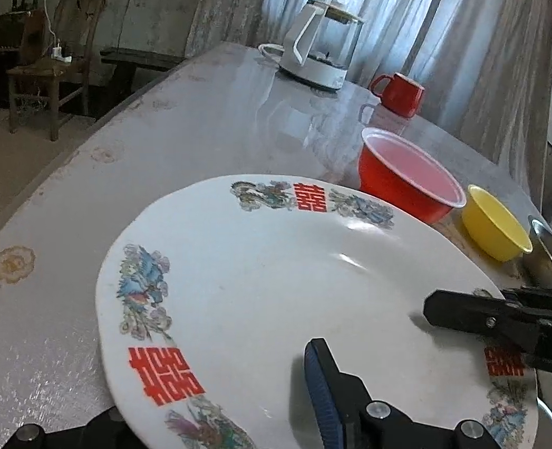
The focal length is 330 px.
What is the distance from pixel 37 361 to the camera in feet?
0.328

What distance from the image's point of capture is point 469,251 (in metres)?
0.311

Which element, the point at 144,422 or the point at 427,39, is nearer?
the point at 144,422

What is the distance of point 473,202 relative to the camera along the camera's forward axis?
0.324 metres

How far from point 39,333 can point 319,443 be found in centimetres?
12.5

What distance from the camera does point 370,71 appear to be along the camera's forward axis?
1664 millimetres

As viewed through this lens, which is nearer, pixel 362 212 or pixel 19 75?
pixel 362 212

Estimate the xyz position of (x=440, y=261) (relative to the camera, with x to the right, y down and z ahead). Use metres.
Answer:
(0.101, 0.020, 0.179)

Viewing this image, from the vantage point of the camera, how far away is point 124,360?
78 mm

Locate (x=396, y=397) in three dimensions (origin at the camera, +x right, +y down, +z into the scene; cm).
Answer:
(5.7, 7.6, 12.5)

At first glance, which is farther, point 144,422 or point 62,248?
point 62,248

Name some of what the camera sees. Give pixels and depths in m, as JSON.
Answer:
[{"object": "white plate", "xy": [266, 296], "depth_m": 0.151}]

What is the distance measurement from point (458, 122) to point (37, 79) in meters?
2.391

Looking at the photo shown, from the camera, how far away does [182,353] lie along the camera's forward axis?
99 millimetres

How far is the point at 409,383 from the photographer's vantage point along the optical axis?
5.18 inches

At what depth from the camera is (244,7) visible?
1.493 meters

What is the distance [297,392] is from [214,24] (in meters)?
1.897

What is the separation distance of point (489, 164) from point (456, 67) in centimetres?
110.6
